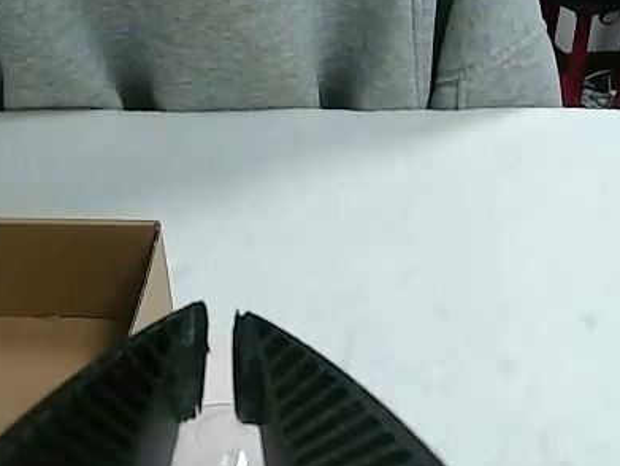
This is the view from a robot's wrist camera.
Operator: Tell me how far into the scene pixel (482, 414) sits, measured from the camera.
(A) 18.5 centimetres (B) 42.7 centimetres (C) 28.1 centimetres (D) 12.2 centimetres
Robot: C
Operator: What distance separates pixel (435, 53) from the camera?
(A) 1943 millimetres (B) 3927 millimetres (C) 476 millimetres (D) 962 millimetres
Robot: C
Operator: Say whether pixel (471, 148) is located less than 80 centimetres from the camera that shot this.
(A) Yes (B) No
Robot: A
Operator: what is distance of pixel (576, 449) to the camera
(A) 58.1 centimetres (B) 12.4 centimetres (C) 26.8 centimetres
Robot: C
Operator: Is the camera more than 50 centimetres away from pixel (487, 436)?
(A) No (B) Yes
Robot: A
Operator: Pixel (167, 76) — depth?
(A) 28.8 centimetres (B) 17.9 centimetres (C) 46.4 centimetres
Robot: C
